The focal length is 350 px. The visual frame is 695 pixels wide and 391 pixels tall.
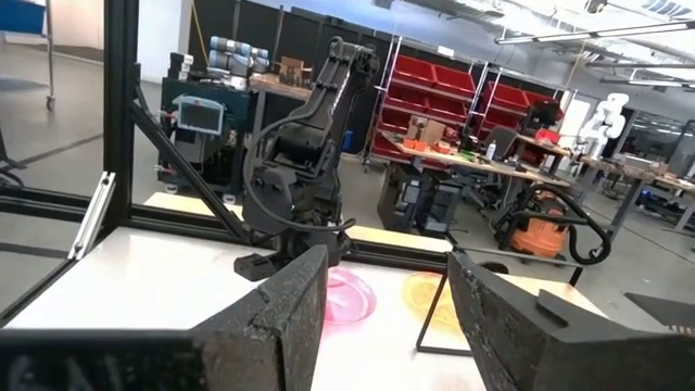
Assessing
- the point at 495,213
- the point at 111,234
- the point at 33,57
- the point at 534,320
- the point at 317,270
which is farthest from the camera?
the point at 33,57

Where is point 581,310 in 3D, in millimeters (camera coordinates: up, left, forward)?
(-21, -44, 65)

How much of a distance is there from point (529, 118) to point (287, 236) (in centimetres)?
411.6

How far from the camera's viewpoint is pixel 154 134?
22.60 inches

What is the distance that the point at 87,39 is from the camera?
13.484ft

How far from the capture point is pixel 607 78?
463.2cm

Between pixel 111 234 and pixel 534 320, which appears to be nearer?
pixel 534 320

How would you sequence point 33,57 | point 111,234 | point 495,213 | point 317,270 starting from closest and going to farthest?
point 317,270
point 111,234
point 495,213
point 33,57

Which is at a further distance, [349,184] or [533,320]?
[349,184]

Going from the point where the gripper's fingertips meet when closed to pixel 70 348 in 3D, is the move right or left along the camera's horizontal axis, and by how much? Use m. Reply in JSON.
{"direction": "left", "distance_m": 0.040}

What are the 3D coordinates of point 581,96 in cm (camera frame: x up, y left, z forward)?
(131.1, -301.3, 448.6)

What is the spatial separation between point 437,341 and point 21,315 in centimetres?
54.3

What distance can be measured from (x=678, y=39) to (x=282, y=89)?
485.8cm

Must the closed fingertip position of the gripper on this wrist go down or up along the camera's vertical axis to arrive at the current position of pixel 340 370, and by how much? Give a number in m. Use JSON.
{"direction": "down", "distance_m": 0.203}

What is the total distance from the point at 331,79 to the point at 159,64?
4126 mm

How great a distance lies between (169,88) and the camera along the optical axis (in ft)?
7.800

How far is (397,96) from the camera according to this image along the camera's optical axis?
406.1cm

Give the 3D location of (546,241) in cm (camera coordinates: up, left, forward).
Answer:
(-37.3, -168.0, 294.9)

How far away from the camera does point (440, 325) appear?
57.8 centimetres

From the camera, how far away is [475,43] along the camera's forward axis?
4536mm

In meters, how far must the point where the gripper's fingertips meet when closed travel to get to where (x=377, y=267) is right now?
0.608

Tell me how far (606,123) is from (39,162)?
4475mm

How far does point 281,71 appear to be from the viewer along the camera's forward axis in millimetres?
2843

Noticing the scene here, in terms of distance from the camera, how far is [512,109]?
13.746 feet

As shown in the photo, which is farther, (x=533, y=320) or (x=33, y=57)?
(x=33, y=57)

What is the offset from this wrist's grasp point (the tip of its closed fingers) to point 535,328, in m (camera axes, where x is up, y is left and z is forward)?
(-0.005, -0.023, -0.048)

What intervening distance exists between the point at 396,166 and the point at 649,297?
2.358 metres
